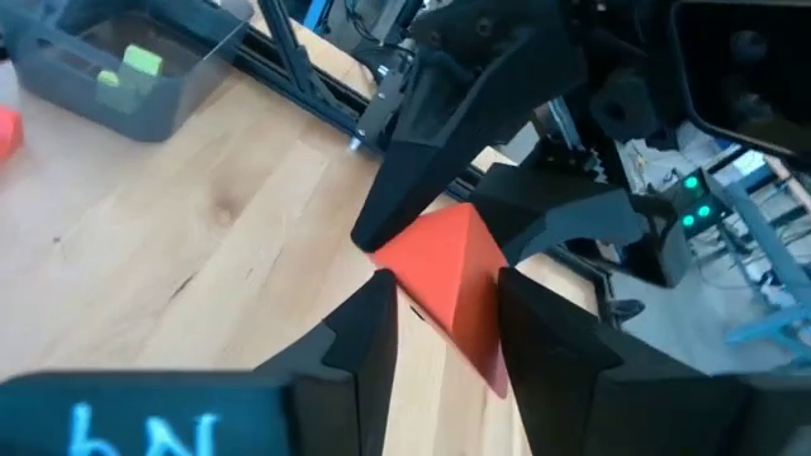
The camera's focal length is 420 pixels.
Should a centred tool travel towards or away from the left side of the frame to grab the grey bin at (96, 74)?

towards

If the grey bin at (96, 74) were pushed a little toward the left edge of the frame, would it get farther from the centre?

yes

